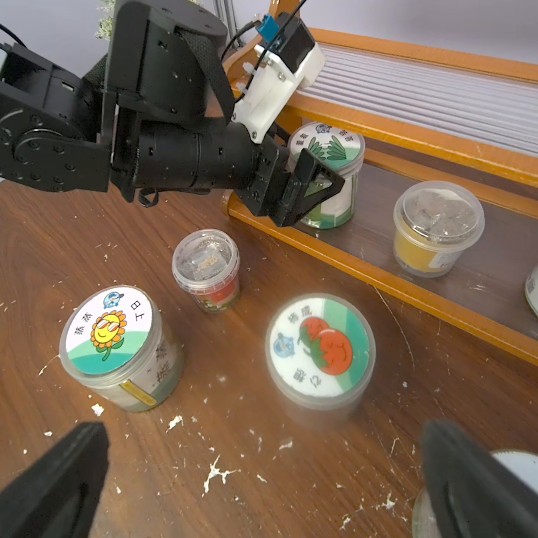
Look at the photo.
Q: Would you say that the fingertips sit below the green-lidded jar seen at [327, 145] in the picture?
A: yes
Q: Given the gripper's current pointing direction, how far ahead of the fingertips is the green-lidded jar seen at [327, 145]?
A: roughly 289mm
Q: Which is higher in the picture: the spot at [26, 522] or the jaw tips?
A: the jaw tips
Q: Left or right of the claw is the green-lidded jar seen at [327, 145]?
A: right
